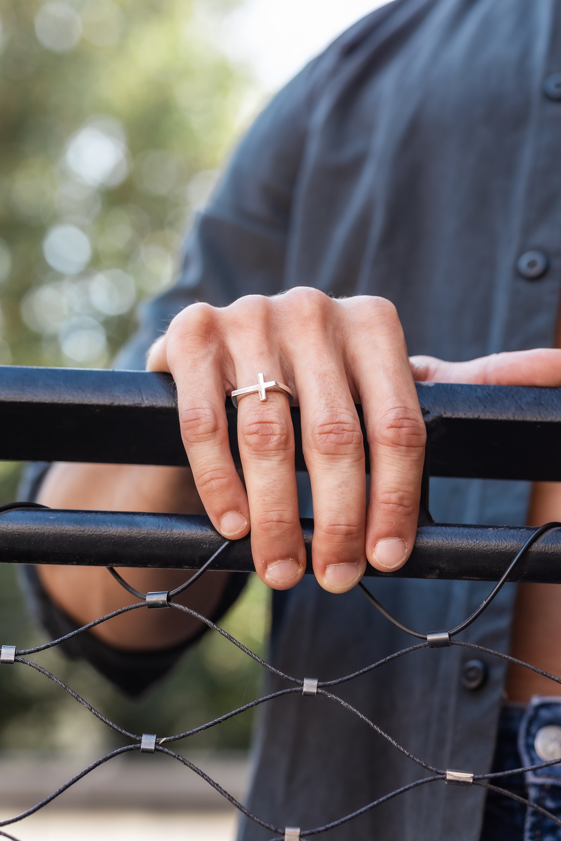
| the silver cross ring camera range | 12.3 inches |
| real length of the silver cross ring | 0.8 inches |
